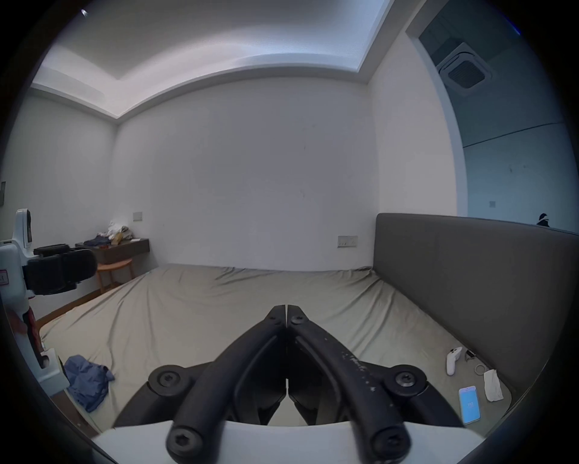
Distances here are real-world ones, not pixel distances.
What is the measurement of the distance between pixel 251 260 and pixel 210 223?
1.566ft

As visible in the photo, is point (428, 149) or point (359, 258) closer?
point (428, 149)

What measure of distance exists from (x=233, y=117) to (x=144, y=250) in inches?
62.80

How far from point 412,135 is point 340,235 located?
0.946 meters

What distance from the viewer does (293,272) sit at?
54.01 inches

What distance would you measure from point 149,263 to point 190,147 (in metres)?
1.311

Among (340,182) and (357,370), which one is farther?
(340,182)

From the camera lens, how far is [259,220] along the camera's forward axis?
54.81 inches

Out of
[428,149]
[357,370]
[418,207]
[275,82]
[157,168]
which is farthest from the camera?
[157,168]

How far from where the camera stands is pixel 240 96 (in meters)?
1.260

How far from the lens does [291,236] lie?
1401mm

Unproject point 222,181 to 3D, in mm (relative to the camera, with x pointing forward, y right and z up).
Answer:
(1361, -578, 438)

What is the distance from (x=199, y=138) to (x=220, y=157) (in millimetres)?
331

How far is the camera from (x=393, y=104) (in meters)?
0.904

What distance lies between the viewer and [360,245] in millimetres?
1393

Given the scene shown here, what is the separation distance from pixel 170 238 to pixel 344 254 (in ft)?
5.406

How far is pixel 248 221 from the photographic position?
4.575 ft

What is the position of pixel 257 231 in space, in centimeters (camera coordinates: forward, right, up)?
(140.3, -27.0, 0.5)

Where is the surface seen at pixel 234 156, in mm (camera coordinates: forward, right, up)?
(1336, -478, 652)

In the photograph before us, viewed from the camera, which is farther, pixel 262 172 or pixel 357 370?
pixel 262 172

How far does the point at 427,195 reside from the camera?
0.750 metres

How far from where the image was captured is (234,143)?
1.322 metres

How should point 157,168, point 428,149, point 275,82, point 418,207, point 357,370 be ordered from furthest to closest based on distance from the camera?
1. point 157,168
2. point 275,82
3. point 418,207
4. point 428,149
5. point 357,370
